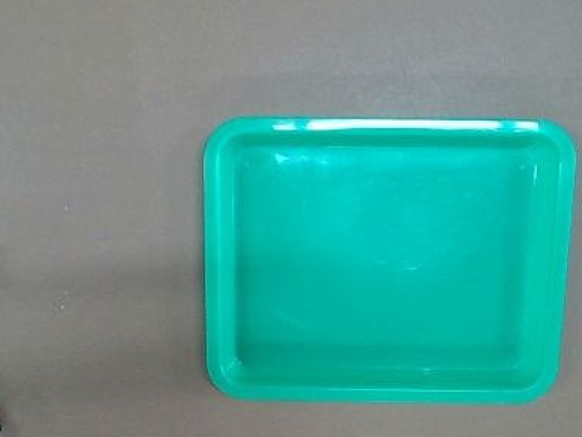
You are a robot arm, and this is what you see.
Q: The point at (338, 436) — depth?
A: About 573mm from the camera.
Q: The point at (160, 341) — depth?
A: About 571mm from the camera.
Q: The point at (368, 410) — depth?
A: About 570mm from the camera.
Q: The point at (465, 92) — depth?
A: About 547mm from the camera.
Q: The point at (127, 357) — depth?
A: About 573mm from the camera.
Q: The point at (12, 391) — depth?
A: About 579mm from the camera.
